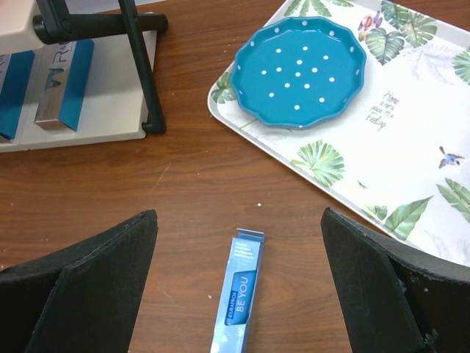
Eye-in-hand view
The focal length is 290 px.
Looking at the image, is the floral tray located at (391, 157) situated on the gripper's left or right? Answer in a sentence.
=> The lateral correction needed for the floral tray located at (391, 157) is to the right.
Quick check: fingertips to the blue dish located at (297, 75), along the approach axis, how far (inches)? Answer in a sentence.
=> To be level with the blue dish located at (297, 75), the gripper must still advance 12.5 in.
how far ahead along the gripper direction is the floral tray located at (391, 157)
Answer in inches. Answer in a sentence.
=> The axial distance from the jaws to the floral tray located at (391, 157) is 7.4 in.
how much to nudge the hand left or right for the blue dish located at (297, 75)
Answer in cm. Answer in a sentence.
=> I need to move sideways to line up with the blue dish located at (297, 75), and the move is 8.7 cm to the right.
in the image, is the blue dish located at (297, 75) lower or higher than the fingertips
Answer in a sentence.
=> In the image, the blue dish located at (297, 75) appears higher than the fingertips.
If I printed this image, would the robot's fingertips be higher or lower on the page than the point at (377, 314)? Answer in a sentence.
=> The robot's fingertips are higher in the image.
